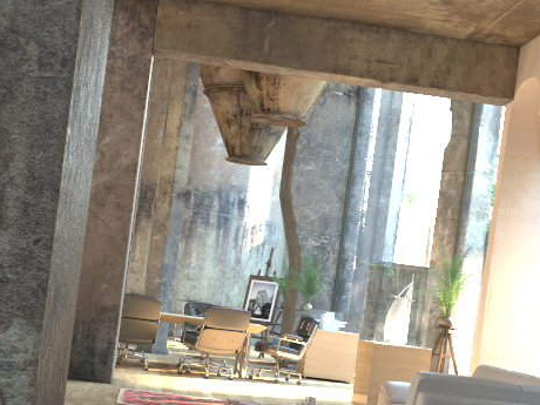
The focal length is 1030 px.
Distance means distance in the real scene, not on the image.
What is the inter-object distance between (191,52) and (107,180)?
4.95 feet

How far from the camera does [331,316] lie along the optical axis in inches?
1089

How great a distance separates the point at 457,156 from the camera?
15.0 m

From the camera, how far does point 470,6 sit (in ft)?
31.5

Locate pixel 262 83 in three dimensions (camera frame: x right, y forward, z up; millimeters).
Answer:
(-116, 14869, 1654)

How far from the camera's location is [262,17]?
10461mm

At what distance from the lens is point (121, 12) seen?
1031 cm

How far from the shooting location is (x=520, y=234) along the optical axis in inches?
419

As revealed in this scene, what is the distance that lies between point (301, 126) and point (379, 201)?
13.1 m

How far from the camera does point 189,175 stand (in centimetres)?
2372

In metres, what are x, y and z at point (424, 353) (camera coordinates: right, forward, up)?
(1.55, 10.36, -1.53)

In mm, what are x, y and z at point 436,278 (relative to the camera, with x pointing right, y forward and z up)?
(9464, 59244, -4396)

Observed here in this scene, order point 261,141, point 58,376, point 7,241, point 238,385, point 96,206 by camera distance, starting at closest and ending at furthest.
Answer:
point 7,241
point 58,376
point 96,206
point 238,385
point 261,141

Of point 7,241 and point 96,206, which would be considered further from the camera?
point 96,206

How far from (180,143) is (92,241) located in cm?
644

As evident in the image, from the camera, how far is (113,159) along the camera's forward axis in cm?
1016

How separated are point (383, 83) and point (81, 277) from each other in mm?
3592

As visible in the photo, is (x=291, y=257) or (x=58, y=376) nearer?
(x=58, y=376)

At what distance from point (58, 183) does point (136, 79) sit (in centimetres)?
790

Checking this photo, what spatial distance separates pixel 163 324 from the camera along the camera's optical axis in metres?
16.2

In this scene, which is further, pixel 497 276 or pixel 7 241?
pixel 497 276

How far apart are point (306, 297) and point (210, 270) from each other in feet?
25.4

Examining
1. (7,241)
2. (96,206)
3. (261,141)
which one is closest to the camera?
(7,241)
